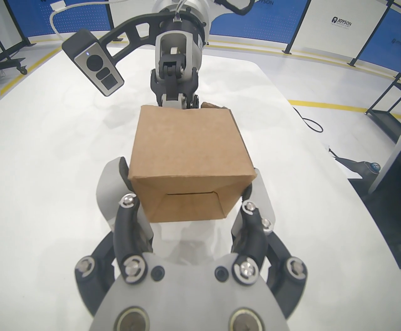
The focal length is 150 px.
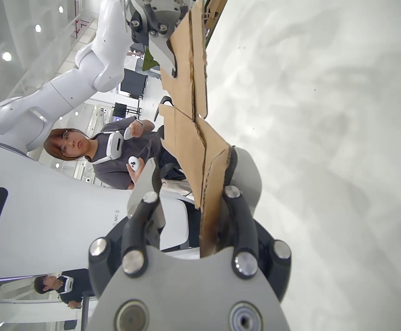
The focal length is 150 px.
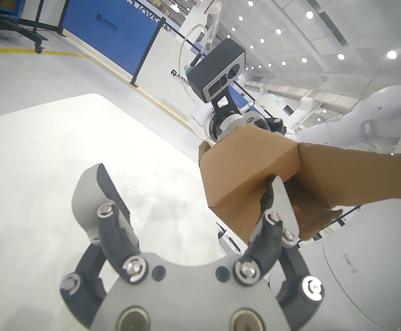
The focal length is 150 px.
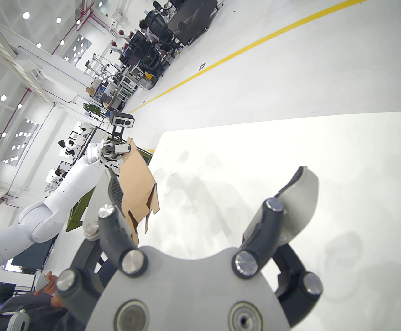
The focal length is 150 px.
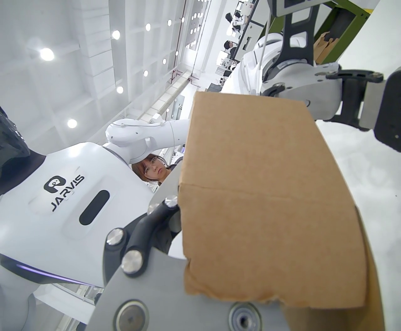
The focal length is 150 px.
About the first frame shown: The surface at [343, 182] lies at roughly 8.3 in from the camera.
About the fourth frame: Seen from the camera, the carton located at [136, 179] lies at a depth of 12.9 in.
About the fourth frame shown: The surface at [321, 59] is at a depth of 39.7 in.
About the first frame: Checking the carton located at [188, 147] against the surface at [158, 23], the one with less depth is the carton located at [188, 147].
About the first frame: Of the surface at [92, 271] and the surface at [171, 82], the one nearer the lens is the surface at [92, 271].
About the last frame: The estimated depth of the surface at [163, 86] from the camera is 261.1 in.
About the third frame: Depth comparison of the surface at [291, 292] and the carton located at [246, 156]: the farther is the carton located at [246, 156].
